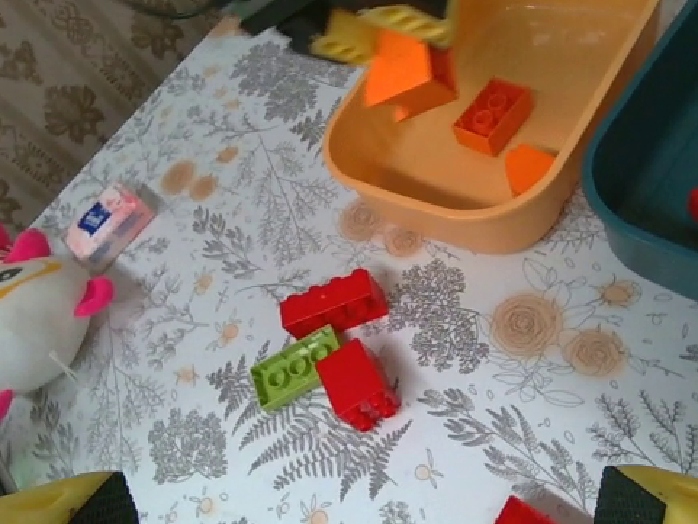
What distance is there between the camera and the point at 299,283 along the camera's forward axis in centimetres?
41.6

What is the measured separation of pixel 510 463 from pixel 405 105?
0.641ft

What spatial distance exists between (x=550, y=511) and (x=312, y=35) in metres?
0.258

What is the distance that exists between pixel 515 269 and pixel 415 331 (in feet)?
0.241

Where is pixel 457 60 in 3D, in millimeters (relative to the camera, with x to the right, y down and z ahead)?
(87, -161, 455)

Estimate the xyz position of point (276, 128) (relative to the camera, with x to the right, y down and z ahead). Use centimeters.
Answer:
(-6.6, -12.1, 51.9)

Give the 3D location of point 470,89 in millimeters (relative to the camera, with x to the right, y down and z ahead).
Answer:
(94, -133, 439)

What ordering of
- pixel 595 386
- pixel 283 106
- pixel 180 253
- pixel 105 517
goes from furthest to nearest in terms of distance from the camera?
pixel 283 106 → pixel 180 253 → pixel 595 386 → pixel 105 517

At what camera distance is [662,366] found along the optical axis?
28.9cm

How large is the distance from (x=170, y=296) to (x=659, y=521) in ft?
1.421

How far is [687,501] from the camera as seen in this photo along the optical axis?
0.241 ft

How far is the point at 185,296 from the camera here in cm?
45.8

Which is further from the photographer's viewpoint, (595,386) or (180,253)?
(180,253)

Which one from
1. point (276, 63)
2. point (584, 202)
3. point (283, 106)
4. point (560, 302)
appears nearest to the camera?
point (560, 302)

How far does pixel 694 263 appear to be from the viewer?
0.244 metres

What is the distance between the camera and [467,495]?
0.970 feet

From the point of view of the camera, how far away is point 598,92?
310 millimetres

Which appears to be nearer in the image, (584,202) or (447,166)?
(584,202)

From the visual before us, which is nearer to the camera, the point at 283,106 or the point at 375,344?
the point at 375,344

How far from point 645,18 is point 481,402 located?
239mm

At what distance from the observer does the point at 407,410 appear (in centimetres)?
33.4

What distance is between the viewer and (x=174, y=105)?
0.610 metres

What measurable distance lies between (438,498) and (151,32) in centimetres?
62.2
